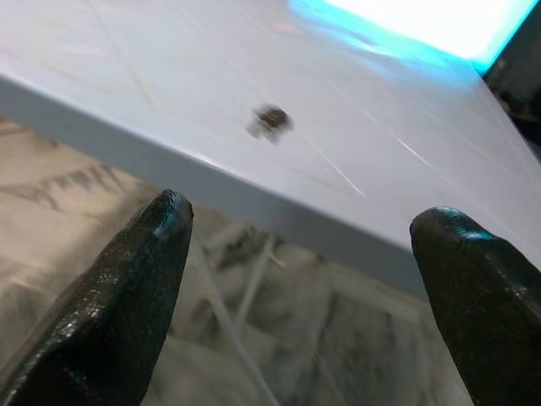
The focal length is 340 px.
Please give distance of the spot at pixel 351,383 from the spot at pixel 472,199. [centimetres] It comes to 75 centimetres.
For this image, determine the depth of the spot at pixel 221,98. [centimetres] About 30 centimetres from the camera.
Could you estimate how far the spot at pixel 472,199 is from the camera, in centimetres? Maybe 30 centimetres.
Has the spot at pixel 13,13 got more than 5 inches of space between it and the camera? Yep
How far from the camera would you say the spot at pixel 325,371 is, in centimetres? Around 88 centimetres.
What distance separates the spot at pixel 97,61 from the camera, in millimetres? Around 288 millimetres.
